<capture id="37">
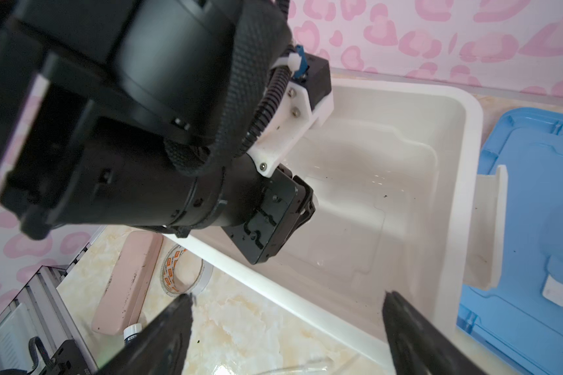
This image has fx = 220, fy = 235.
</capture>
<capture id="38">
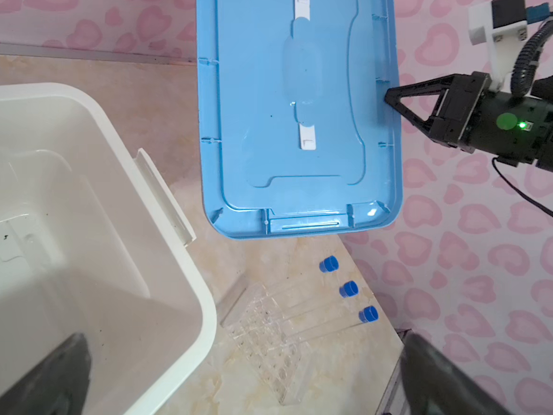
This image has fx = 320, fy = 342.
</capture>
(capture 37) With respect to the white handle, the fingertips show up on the left side of the frame.
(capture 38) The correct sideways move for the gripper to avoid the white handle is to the right.
